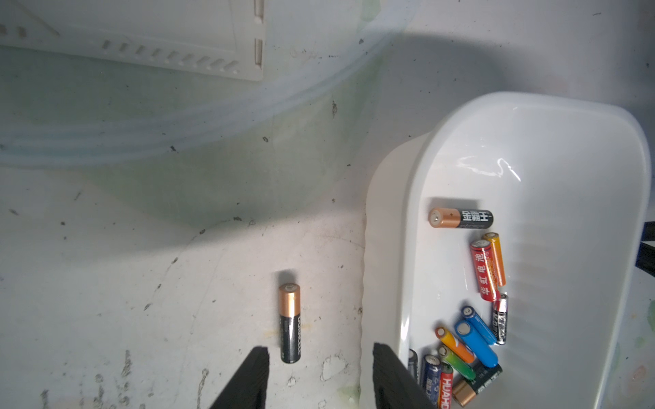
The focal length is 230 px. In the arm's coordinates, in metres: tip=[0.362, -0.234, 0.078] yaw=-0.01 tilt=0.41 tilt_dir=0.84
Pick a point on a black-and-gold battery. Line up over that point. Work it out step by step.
Black-and-gold battery: pixel (290, 324)
Spot straight below the gripper: (296, 286)
Offset right in the picture ≈ -0.004 m
Offset up in the picture ≈ -0.022 m
Picture right, in the arm's axes = (cos(yaw), sin(yaw)) = (cos(-0.01), sin(-0.01)) = (1.000, -0.010)
Picture up, in the arm's axes = (-sin(yaw), cos(yaw)) = (0.010, 1.000)
Move = offset right × picture right + offset up × picture up = -0.004 × (1.000, -0.010) + (-0.022) × (0.010, 1.000) = (-0.004, -0.022) m
Goal = tip + move = (0.362, -0.234) + (-0.004, -0.022) = (0.358, -0.256) m
Distance to move = √((-0.004)² + (-0.022)²) = 0.022 m
Already lined up (within 0.02 m)? 0.022 ≥ 0.02, so no
